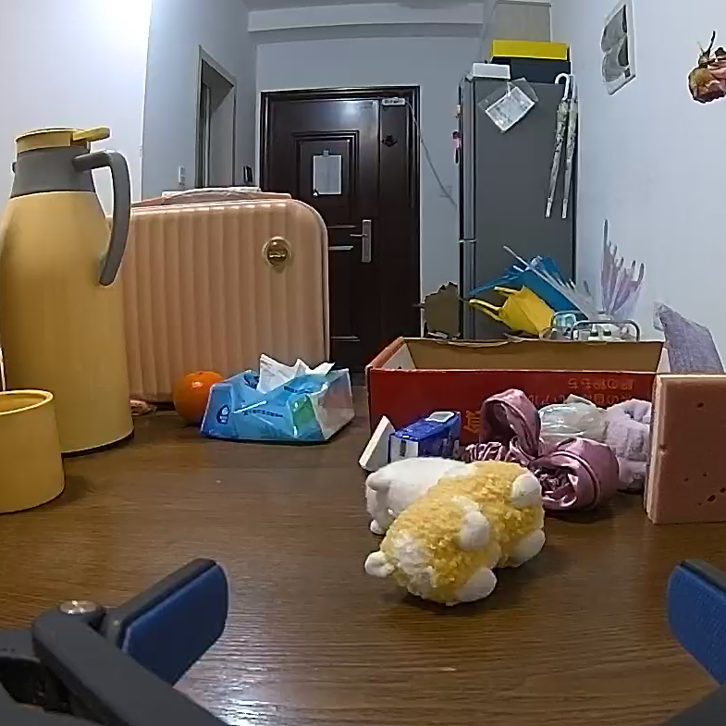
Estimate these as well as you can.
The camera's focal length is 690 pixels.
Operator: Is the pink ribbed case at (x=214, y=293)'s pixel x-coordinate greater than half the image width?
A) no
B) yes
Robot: A
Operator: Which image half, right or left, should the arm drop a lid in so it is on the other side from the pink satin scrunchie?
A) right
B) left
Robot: B
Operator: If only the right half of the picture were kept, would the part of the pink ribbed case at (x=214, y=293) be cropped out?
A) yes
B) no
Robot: A
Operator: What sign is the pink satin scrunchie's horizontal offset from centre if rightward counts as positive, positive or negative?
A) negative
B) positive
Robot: B
